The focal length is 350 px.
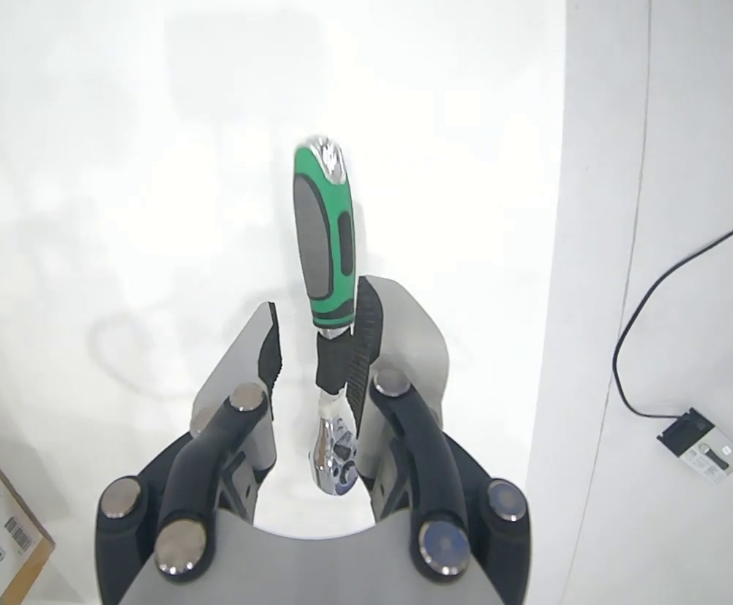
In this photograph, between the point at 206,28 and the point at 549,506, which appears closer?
the point at 206,28

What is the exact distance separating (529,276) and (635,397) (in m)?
1.049

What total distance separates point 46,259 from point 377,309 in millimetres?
185

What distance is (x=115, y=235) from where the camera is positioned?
0.539ft

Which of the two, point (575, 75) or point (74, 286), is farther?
point (575, 75)

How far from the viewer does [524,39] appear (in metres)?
0.147

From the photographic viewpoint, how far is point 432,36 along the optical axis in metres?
0.142

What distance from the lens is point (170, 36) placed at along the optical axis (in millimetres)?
131

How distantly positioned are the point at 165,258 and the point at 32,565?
290 mm

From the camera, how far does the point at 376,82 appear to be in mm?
148

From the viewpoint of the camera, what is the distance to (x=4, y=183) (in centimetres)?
14.8

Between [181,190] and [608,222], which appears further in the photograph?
[608,222]

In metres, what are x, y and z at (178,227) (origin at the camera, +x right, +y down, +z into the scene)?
(-0.094, -0.036, 0.166)

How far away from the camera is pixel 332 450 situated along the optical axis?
0.669 feet

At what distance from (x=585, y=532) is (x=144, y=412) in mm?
1500

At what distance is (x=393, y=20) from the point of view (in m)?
0.138

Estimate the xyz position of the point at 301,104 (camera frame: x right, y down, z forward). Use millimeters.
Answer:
(-29, -86, 148)

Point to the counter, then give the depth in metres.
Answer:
[92,122], 0.142 metres
